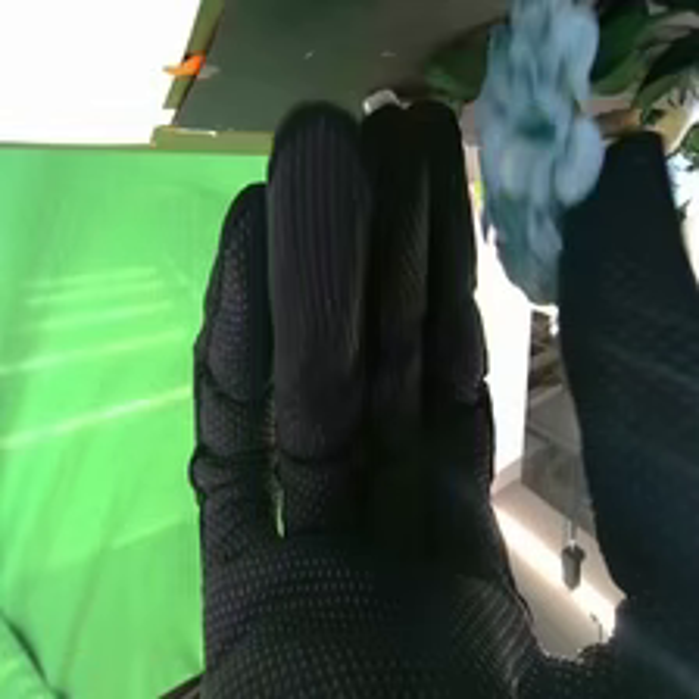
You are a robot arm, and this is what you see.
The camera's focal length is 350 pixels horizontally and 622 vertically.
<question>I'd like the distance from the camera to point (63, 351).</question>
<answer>96.4cm.</answer>
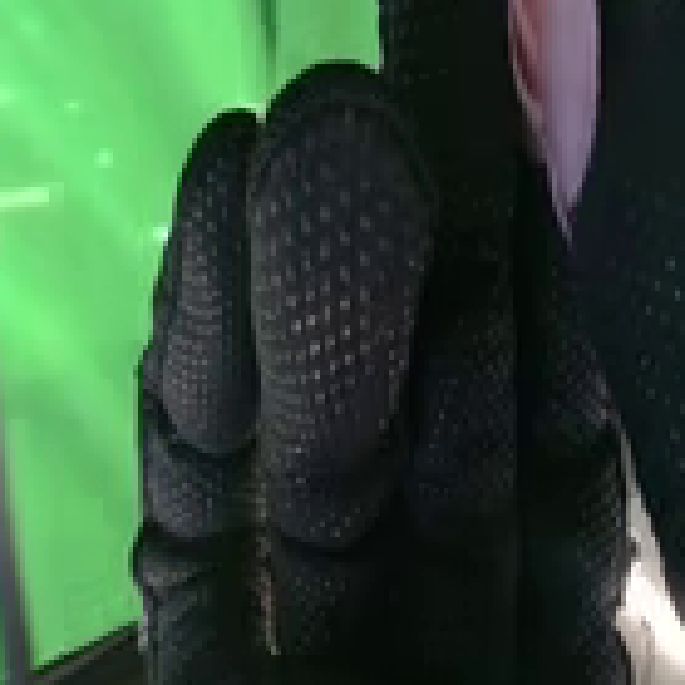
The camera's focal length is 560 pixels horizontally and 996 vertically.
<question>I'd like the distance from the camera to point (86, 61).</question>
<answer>106.1cm.</answer>
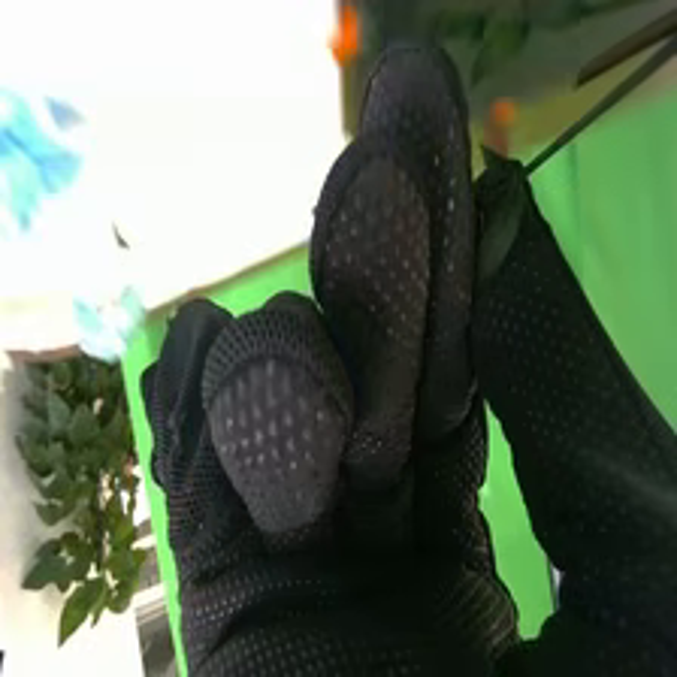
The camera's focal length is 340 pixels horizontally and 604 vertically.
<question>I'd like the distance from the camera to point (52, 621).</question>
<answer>250.1cm.</answer>
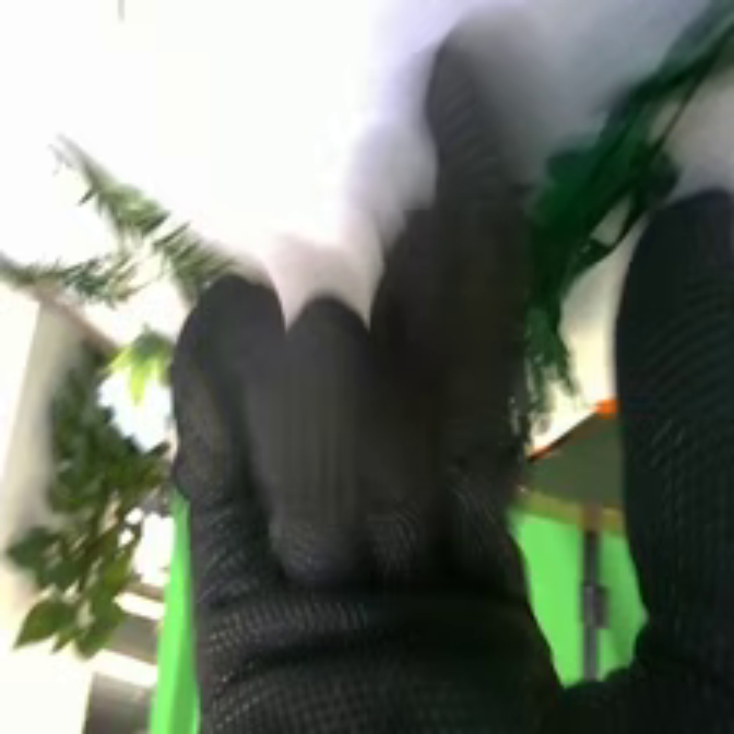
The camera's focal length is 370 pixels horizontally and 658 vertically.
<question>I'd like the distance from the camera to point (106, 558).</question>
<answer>266.2cm.</answer>
